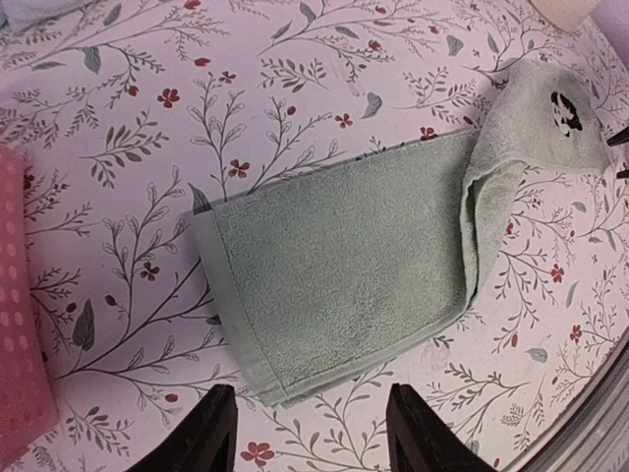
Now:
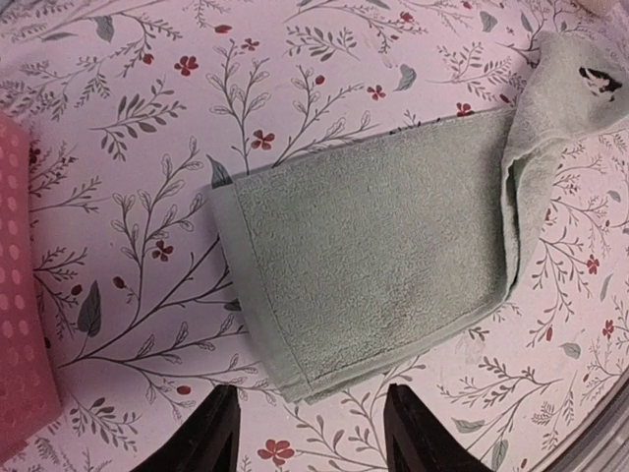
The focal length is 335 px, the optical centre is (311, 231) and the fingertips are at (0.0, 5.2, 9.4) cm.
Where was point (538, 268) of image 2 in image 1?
[500, 280]
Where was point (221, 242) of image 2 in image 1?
[202, 263]
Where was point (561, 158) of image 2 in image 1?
[524, 174]
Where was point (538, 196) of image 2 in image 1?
[497, 212]
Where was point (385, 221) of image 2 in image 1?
[351, 241]
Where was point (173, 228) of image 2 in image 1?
[159, 250]
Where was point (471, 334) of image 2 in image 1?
[436, 343]
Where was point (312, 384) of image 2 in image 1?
[287, 390]
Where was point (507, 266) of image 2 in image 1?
[466, 279]
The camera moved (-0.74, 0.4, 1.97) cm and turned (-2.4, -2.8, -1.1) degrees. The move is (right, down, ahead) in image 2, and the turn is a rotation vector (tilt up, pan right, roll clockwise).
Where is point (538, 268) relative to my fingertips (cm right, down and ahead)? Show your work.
Match in image 1: (500, 280)
Lens distortion: too large to triangulate
Depth ≈ 20.2 cm
Right of the camera ≈ 16.3 cm
Down from the camera ≈ 2.7 cm
From the fingertips = (right, down, depth) - fingertips = (16.3, 2.7, 20.2) - (0.0, 5.2, 9.4) = (16.3, -2.5, 10.8) cm
If I closed now, would that point be between the fingertips? no
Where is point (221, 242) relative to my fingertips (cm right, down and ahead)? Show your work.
Match in image 1: (202, 263)
Lens distortion: small
Without the rotation = (202, 263) rotated by (2.4, 2.8, 1.1) degrees = (220, 247)
Shift in y = 247 - 242 = 5 px, too small to triangulate
Depth ≈ 17.9 cm
Right of the camera = (x - centre x) * depth / focal length = (221 - 311) * 17.9 / 335 = -4.8 cm
Down from the camera = (y - centre y) * depth / focal length = (242 - 231) * 17.9 / 335 = 0.6 cm
From the fingertips = (right, down, depth) - fingertips = (-4.8, 0.6, 17.9) - (0.0, 5.2, 9.4) = (-4.8, -4.6, 8.5) cm
If I closed now, would that point be between the fingertips? no
